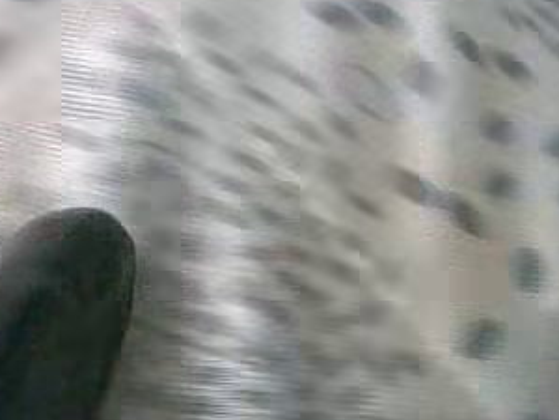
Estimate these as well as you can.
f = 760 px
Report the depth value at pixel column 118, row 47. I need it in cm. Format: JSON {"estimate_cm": 11.5}
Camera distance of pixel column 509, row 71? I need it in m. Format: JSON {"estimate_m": 0.135}
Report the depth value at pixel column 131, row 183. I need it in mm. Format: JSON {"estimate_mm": 107}
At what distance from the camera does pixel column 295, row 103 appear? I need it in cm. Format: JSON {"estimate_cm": 12.0}
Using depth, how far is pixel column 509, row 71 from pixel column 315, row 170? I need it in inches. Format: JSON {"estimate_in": 1.8}
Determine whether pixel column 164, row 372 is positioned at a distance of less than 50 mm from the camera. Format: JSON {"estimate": false}
